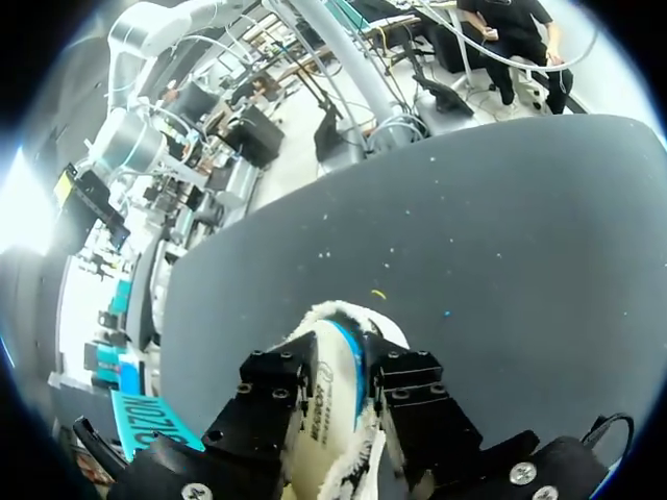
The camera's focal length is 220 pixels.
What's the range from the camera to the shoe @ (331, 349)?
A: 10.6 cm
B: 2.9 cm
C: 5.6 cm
A
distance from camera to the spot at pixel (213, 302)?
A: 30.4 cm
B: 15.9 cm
A
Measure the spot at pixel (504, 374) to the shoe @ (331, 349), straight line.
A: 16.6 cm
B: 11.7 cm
B
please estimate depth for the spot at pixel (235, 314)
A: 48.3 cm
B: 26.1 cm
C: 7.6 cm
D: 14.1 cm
B
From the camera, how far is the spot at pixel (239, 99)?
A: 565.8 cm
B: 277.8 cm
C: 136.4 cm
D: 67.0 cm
B
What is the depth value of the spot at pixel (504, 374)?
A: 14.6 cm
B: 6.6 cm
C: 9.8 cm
C
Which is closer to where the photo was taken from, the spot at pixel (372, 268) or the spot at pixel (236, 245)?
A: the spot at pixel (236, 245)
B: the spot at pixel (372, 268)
B
